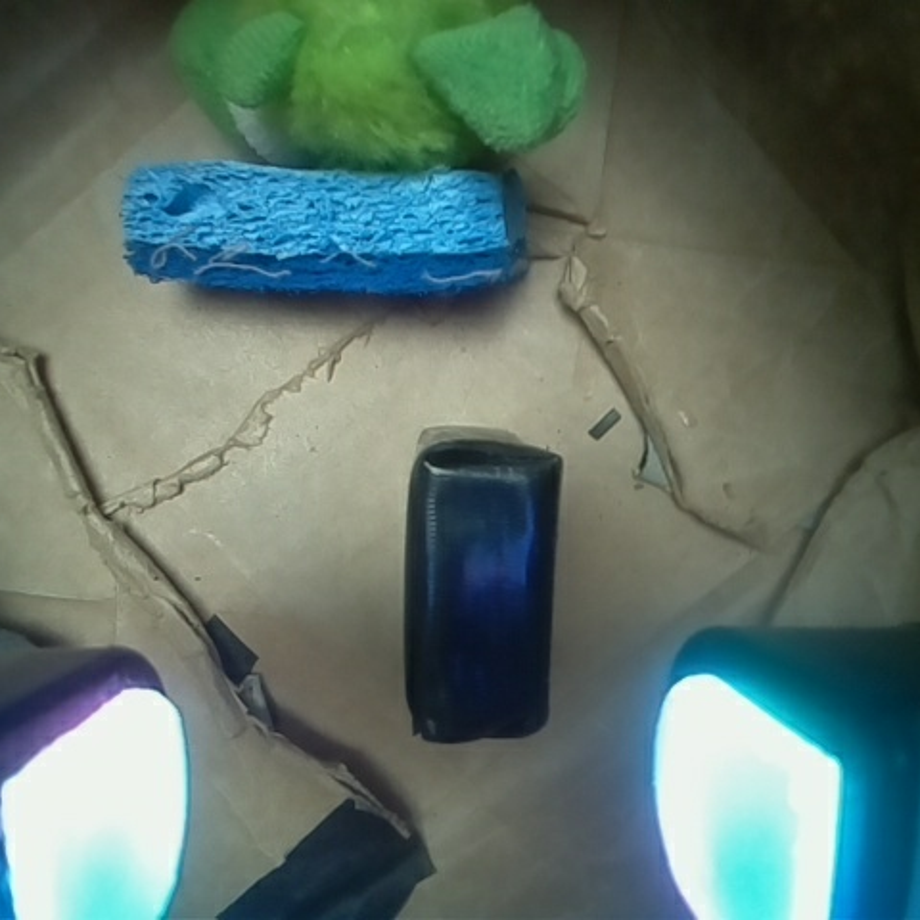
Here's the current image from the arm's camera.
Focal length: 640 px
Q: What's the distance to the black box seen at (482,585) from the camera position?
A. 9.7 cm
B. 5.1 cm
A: A
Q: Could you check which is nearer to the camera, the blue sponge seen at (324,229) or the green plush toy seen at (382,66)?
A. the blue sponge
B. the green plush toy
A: B
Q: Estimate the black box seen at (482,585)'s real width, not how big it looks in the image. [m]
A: 0.023 m
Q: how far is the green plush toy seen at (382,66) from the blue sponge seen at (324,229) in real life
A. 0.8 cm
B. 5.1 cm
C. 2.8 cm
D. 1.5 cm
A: C
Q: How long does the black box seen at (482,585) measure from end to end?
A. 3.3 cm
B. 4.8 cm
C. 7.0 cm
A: B
